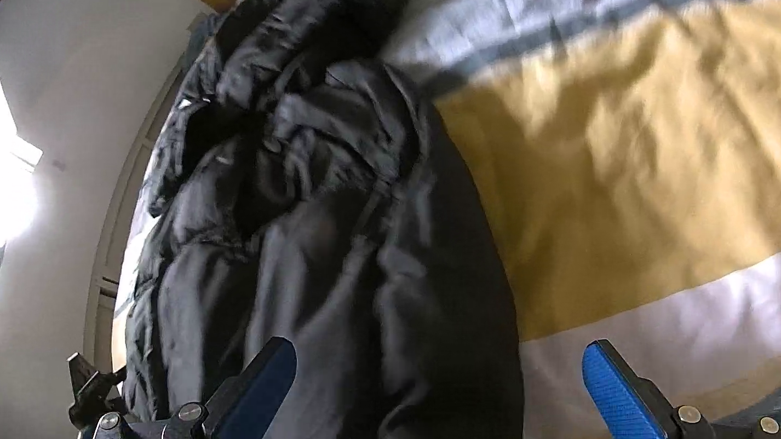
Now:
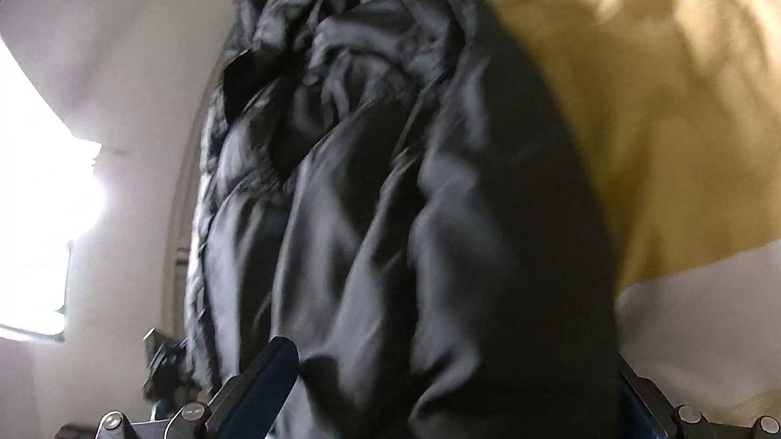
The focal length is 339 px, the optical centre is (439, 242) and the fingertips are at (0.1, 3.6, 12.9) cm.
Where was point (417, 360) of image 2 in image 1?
[385, 387]
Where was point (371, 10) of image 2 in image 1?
[339, 99]
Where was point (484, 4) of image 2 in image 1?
[434, 109]
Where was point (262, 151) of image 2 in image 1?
[227, 210]
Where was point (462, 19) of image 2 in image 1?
[418, 132]
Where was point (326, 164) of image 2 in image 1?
[296, 237]
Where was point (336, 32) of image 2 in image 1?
[305, 113]
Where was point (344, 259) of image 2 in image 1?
[311, 316]
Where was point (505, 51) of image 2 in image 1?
[449, 164]
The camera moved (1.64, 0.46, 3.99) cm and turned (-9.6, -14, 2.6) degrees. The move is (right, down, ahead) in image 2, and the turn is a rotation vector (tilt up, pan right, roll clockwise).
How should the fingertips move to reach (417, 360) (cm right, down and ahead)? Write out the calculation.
In image 1: (385, 387)
Lens distortion: too large to triangulate
Estimated depth ≈ 9.3 cm
Right of the camera = (x − centre x) × depth ÷ focal length = (417 − 439) × 9.3 ÷ 339 = -0.6 cm
Down from the camera = (y − centre y) × depth ÷ focal length = (360 − 242) × 9.3 ÷ 339 = 3.2 cm
From the fingertips = (right, down, depth) − fingertips = (-0.6, 3.2, 9.3) − (0.1, 3.6, 12.9) = (-0.7, -0.4, -3.6) cm
Would the fingertips close on that exact spot? maybe
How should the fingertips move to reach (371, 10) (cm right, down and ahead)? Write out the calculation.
In image 1: (339, 99)
Lens distortion: significant, but it mostly cancels in the depth
Corrected for the turn = (339, 99) rotated by (9.6, 14, -2.6) degrees = (412, 38)
Shift in x = 412 − 371 = 41 px
Pixels from centre = 412 − 439 = -27 px
Depth = (focal length × move right − pixels from centre × move ahead) ÷ shift = (339 × 1.64 − (-27) × 3.99) ÷ 41 = (555.96 − (-107.73)) ÷ 41 = 663.69 ÷ 41 = 16.2 cm
Right of the camera ≈ -4.0 cm
Down from the camera ≈ -13.7 cm
From the fingertips = (right, down, depth) − fingertips = (-4.0, -13.7, 16.2) − (0.1, 3.6, 12.9) = (-4.1, -17.3, 3.3) cm
Would the fingertips close on that exact spot? no
